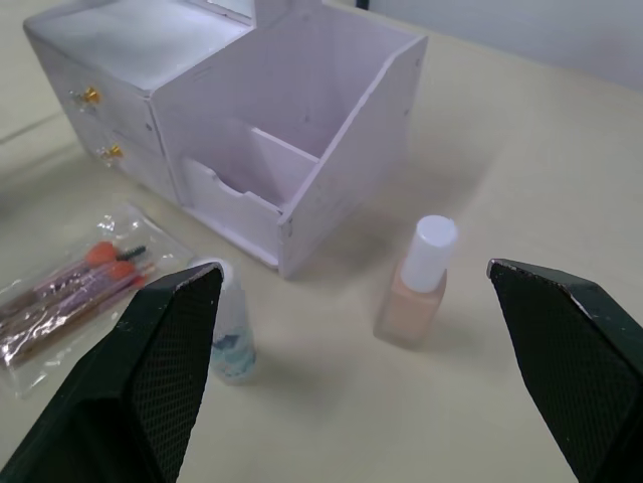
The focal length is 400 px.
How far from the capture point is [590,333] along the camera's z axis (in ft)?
0.215

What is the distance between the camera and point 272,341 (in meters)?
0.288

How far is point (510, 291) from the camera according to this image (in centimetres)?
9.3

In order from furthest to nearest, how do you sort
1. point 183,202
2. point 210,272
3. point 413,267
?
point 183,202
point 413,267
point 210,272

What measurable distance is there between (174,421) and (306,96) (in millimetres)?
393

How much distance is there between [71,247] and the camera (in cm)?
33.1

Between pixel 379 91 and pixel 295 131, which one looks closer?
pixel 379 91

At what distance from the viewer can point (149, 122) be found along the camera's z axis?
28.9 cm

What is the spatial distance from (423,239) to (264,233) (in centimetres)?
13.1

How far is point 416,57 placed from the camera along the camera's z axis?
1.052 feet

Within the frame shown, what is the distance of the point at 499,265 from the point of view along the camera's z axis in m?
0.099

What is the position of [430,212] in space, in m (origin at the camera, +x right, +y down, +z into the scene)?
(0.104, -0.022, 0.385)

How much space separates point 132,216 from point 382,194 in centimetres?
23.7

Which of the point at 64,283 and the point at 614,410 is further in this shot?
the point at 64,283

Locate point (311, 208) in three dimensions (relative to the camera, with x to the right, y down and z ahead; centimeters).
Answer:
(-0.8, -2.0, 29.4)

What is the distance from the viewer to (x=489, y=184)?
420 millimetres

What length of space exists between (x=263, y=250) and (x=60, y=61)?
0.228 m

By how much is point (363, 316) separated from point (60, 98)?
0.341m

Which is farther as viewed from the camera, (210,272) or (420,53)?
(420,53)

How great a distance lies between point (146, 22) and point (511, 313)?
37.6 centimetres

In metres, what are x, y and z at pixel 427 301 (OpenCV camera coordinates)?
(0.064, 0.040, 0.242)

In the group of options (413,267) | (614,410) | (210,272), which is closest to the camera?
(614,410)

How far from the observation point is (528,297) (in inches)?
3.33
